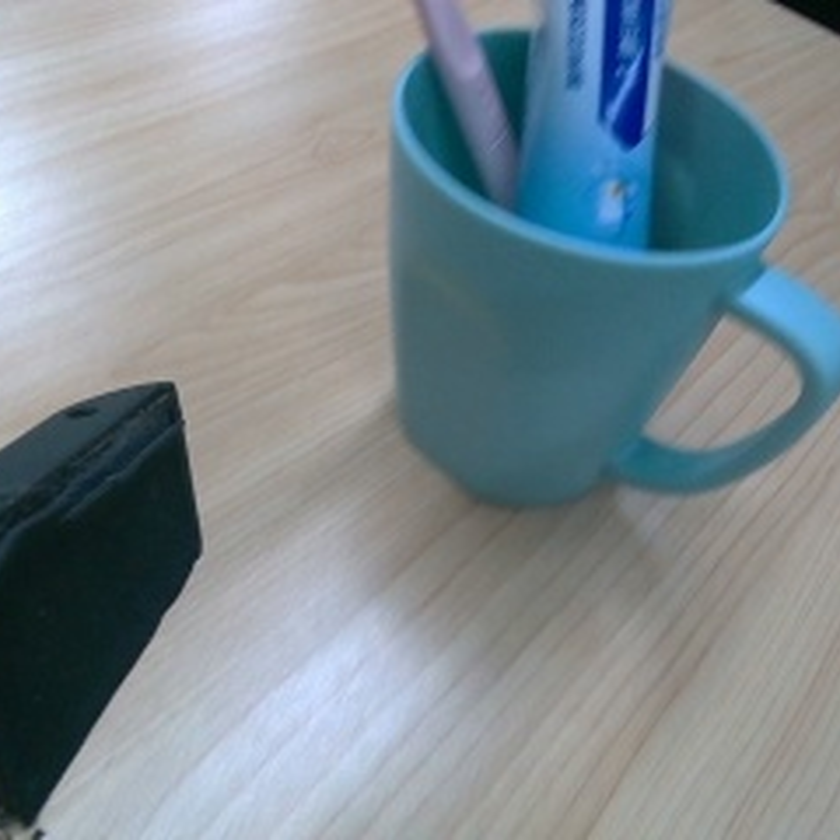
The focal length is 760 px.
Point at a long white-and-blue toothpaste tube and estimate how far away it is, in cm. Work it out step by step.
Location: (600, 36)
Endpoints: (527, 113), (653, 124)
Apparent span = √((653 - 527)² + (124 - 113)²) = 126 px
Actual span ≈ 2.7 cm
Depth = focal length × actual span / apparent span = 760 × 2.7 / 126 = 16.3 cm
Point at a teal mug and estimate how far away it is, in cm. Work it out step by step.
Location: (554, 323)
Endpoints: (393, 281), (796, 281)
Apparent span = 796 - 393 = 403 px
Actual span ≈ 8.8 cm
Depth = focal length × actual span / apparent span = 760 × 8.8 / 403 = 16.6 cm
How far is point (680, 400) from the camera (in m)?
0.259
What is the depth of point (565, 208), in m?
0.168
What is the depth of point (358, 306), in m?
0.257
